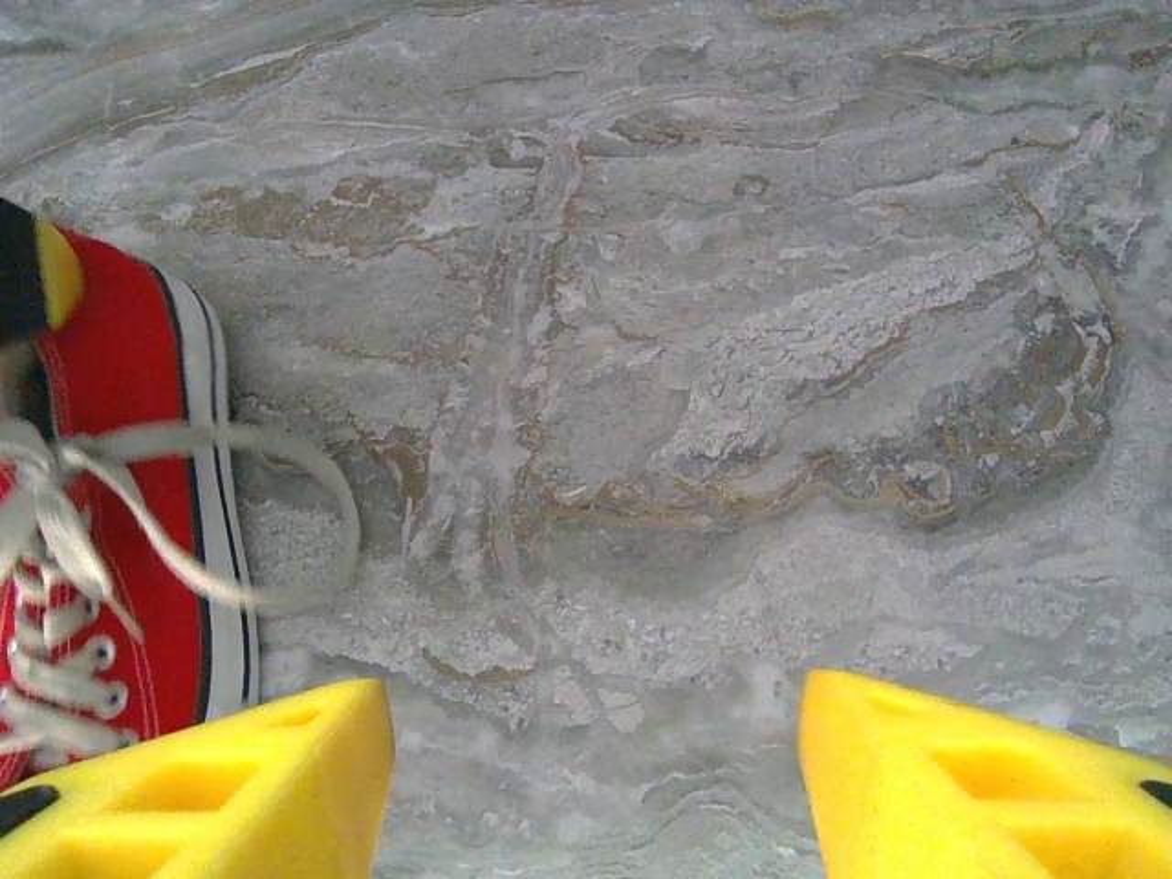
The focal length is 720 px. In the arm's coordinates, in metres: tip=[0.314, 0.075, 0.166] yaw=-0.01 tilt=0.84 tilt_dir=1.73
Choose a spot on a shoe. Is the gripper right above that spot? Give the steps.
Shoe: pixel (127, 460)
Where the gripper would land: (682, 722)
Offset right in the image ≈ -0.176 m
Offset up in the image ≈ 0.084 m
Image right, in the arm's axes = (cos(yaw), sin(yaw)) = (cos(-0.01), sin(-0.01)) = (1.000, -0.010)
Image up, in the arm's axes = (-sin(yaw), cos(yaw)) = (0.010, 1.000)
Move = offset right × image right + offset up × image up = -0.176 × (1.000, -0.010) + 0.084 × (0.010, 1.000) = (-0.175, 0.086) m
Goal = tip + move = (0.314, 0.075) + (-0.175, 0.086) = (0.139, 0.161) m
Length of the move = √((-0.175)² + 0.086²) = 0.195 m
Lined up (within 0.02 m)? 0.195 ≥ 0.02, so no
